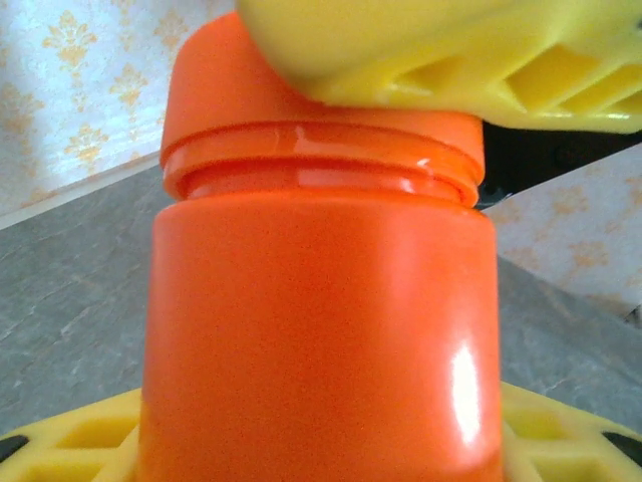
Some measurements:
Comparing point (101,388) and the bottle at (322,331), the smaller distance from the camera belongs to the bottle at (322,331).
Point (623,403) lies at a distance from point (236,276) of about 57 cm.
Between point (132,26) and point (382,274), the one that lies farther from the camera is point (132,26).
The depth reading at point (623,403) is 45 cm.
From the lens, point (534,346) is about 48 cm away.
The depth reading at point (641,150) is 51 cm.
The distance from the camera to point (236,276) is 5 cm.
